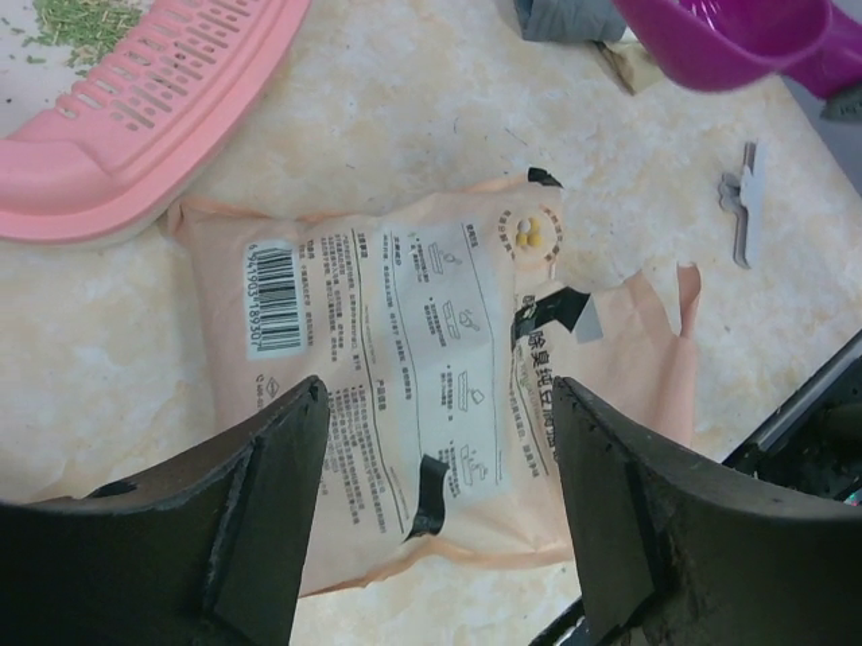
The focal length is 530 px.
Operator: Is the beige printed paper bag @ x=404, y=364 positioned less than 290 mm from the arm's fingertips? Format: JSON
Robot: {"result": true}
